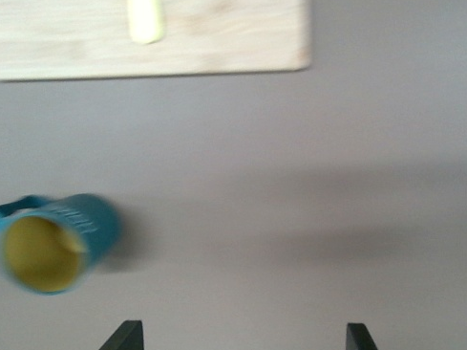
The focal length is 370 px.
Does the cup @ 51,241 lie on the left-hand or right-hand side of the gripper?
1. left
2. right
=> 1.
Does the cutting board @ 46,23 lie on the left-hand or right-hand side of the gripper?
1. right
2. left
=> 2.
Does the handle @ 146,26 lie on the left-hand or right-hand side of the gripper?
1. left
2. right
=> 1.
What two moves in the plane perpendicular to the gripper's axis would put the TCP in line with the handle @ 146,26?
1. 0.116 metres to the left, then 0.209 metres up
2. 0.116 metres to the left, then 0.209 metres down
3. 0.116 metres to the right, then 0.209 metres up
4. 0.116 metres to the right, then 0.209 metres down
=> 1.
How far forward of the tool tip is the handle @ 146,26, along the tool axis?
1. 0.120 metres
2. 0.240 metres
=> 2.
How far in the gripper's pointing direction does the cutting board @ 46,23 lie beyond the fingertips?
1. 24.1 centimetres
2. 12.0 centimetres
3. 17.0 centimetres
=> 1.
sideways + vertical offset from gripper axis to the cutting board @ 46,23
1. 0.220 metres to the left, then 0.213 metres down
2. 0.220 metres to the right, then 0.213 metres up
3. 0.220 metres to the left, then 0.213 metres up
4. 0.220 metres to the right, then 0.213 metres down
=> 3.
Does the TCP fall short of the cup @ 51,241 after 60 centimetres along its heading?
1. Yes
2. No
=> 2.
